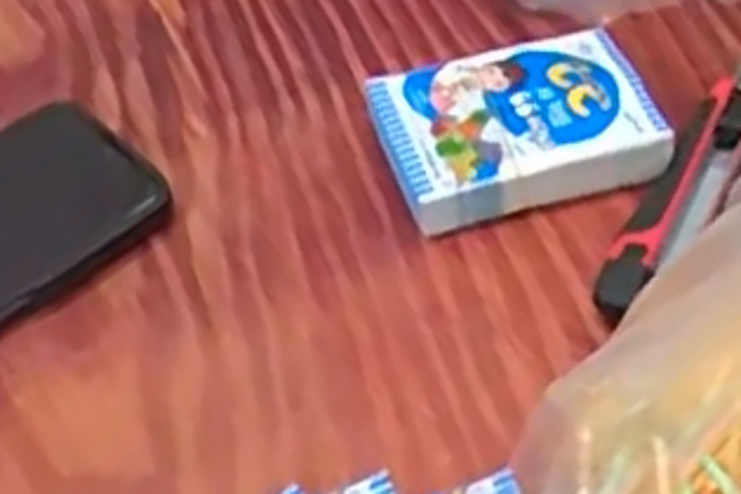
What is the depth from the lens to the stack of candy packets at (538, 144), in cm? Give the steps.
Edges: (384, 158), (647, 91)
True span across the line of sight ≈ 11.0 cm
Span in the image = √((647 − 384)² + (158 − 91)²) = 271 px
Focal length ≈ 1470 px
Distance from the camera = focal length × true span ÷ span in the image = 1470 × 11.0 ÷ 271 = 59.7 cm
